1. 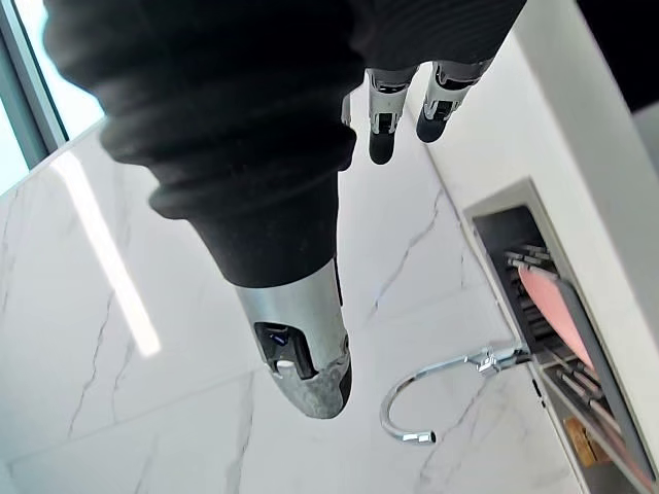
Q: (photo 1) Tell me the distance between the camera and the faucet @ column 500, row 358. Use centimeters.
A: Roughly 57.5 cm.
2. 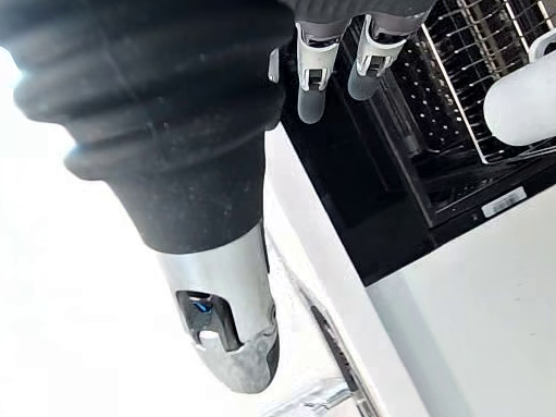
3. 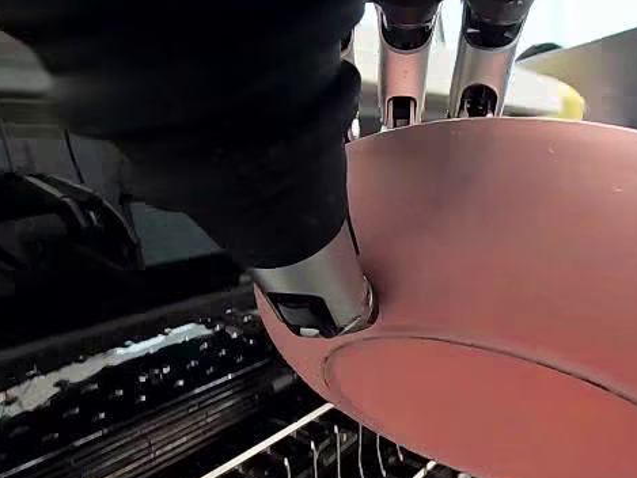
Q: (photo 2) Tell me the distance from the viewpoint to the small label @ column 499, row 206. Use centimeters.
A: Roughly 41.4 cm.
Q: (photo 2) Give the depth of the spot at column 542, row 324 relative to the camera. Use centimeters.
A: Roughly 40.8 cm.
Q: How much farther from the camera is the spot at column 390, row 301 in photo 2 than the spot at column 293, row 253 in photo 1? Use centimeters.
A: 31.8 cm.
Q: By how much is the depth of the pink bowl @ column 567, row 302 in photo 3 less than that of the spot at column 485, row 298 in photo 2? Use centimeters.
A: 31.2 cm.
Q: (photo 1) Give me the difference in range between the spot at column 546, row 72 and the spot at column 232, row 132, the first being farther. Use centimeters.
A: Roughly 14.8 cm.
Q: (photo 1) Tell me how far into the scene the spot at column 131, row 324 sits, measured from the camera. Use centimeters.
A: Roughly 87.3 cm.
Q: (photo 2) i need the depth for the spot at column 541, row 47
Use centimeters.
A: Roughly 41.8 cm.
